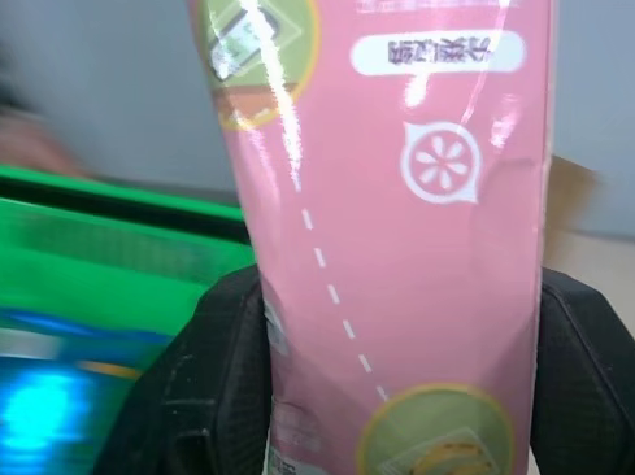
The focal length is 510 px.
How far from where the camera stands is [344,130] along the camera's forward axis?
0.223 feet

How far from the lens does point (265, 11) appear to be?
0.068 m

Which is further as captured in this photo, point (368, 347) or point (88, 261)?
point (88, 261)

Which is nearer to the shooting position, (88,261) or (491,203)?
(491,203)

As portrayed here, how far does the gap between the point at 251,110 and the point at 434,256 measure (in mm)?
31

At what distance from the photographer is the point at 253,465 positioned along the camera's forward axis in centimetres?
7.0

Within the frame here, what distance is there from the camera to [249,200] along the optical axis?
0.072 meters

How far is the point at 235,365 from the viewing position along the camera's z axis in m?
0.065

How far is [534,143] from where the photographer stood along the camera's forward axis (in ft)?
0.216

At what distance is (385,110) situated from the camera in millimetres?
67

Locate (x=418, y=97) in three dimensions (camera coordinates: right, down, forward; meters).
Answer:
(0.013, -0.018, 0.066)

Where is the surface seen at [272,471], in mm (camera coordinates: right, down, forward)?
(-7, 37, 79)

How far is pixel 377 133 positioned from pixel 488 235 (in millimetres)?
20

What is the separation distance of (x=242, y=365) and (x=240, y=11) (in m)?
0.046

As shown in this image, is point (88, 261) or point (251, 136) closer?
point (251, 136)

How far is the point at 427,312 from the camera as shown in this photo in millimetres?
69

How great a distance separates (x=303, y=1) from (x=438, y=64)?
1.9 centimetres

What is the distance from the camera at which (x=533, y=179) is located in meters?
0.066

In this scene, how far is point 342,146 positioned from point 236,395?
0.035 meters

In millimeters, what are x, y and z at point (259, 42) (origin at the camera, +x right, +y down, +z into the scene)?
(-8, -26, 68)

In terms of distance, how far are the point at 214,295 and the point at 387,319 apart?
0.027 meters
